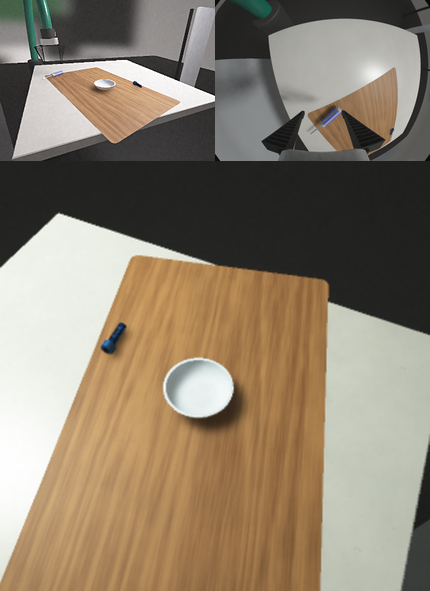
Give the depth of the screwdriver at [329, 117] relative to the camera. 18.8 centimeters
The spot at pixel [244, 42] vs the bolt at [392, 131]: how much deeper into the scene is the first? 60.5 centimeters
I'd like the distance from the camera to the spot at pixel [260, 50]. 92.8 centimeters
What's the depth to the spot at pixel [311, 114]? 20.3 centimeters
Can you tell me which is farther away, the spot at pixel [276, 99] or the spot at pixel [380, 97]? The spot at pixel [276, 99]
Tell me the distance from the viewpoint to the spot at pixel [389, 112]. 22.8 centimeters
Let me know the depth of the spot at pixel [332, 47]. 17.1 centimeters
